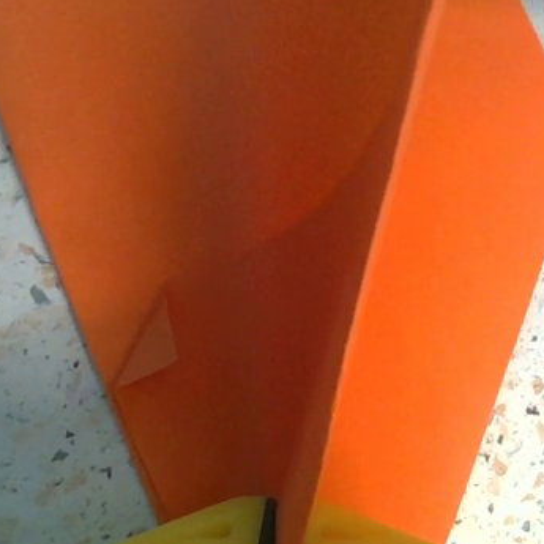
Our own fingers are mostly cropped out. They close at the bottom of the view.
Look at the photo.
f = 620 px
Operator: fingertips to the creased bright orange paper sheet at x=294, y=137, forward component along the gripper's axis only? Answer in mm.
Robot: Roughly 37 millimetres
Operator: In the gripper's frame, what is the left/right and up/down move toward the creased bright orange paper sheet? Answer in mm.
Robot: Right 2 millimetres, then up 50 millimetres
